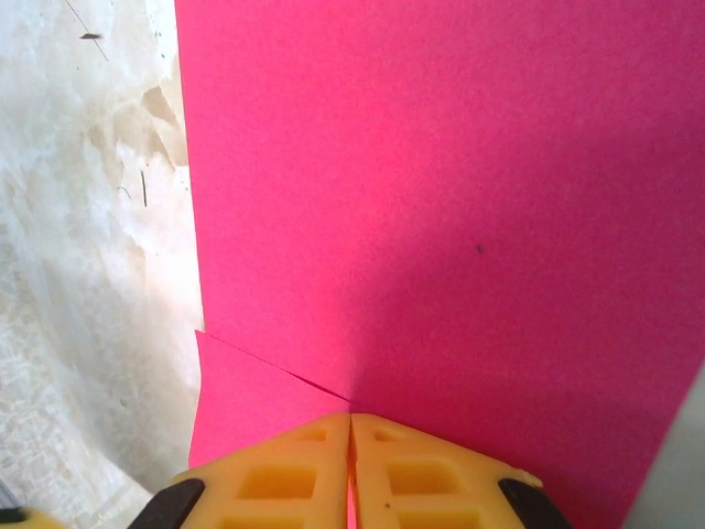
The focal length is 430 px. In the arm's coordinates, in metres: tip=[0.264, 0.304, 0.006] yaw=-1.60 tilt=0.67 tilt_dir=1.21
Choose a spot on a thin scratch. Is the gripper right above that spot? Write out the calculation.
Thin scratch: at (84, 28)
Where the gripper would land: (355, 432)
Offset right in the image: about -0.090 m
Offset up in the image: about 0.092 m
Image right, in the arm's axes = (cos(yaw), sin(yaw)) = (cos(-1.60), sin(-1.60)) = (-0.029, -1.000)
Image up, in the arm's axes = (-sin(yaw), cos(yaw)) = (1.000, -0.029)
Move = offset right * image right + offset up * image up = -0.090 * (-0.029, -1.000) + 0.092 * (1.000, -0.029) = (0.095, 0.087) m
New position = tip + move = (0.264, 0.304) + (0.095, 0.087) = (0.359, 0.391) m
Length of the move = sqrt(0.095^2 + 0.087^2) = 0.129 m
Lined up (within 0.02 m)? 0.129 >= 0.02, so no
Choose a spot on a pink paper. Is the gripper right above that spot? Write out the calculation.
Pink paper: at (448, 193)
Where the gripper would land: (355, 432)
Offset right in the image: about 0.021 m
Offset up in the image: about 0.052 m
Image right, in the arm's axes = (cos(yaw), sin(yaw)) = (cos(-1.60), sin(-1.60)) = (-0.029, -1.000)
Image up, in the arm's axes = (-sin(yaw), cos(yaw)) = (1.000, -0.029)
Move = offset right * image right + offset up * image up = 0.021 * (-0.029, -1.000) + 0.052 * (1.000, -0.029) = (0.051, -0.023) m
New position = tip + move = (0.264, 0.304) + (0.051, -0.023) = (0.315, 0.281) m
Length of the move = sqrt(0.051^2 + (-0.023)^2) = 0.056 m
Lined up (within 0.02 m)? 0.056 >= 0.02, so no
